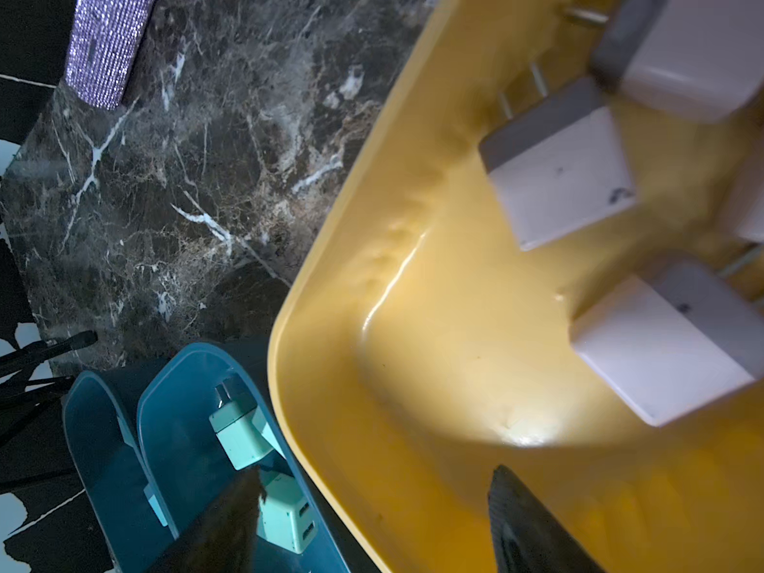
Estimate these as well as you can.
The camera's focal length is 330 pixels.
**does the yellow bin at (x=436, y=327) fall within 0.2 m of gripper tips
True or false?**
True

